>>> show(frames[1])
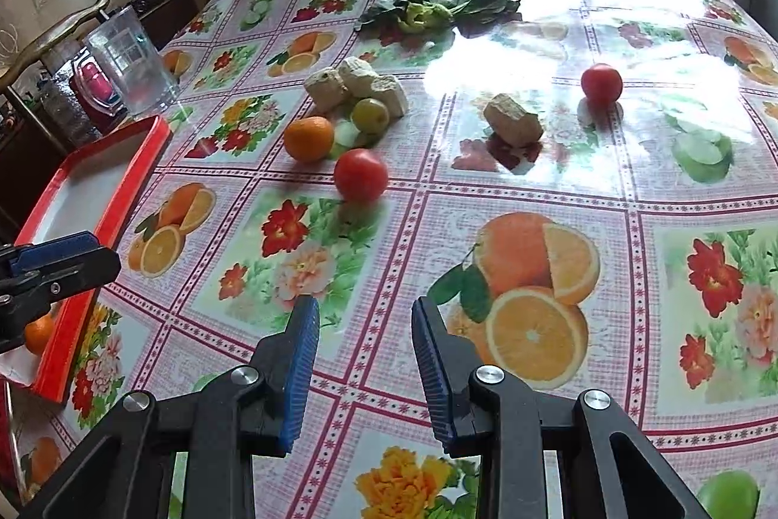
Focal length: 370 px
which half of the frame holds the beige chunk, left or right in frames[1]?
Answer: right
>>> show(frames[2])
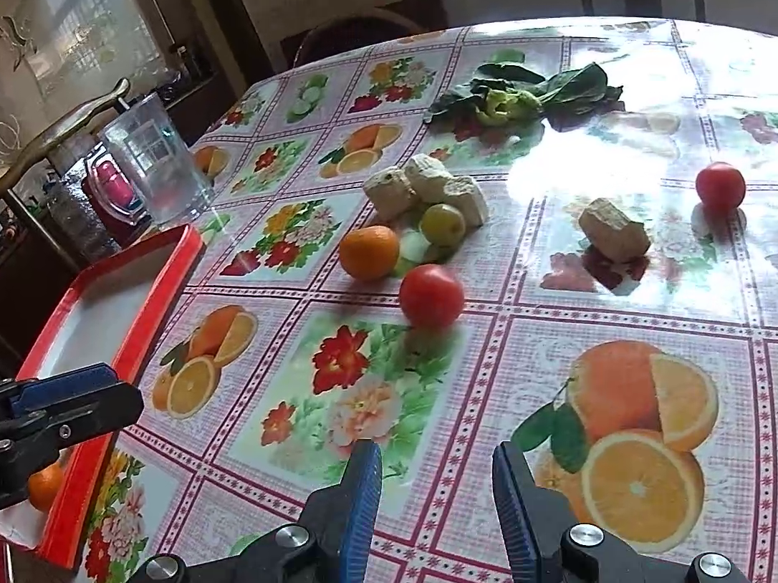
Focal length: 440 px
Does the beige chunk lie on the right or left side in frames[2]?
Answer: right
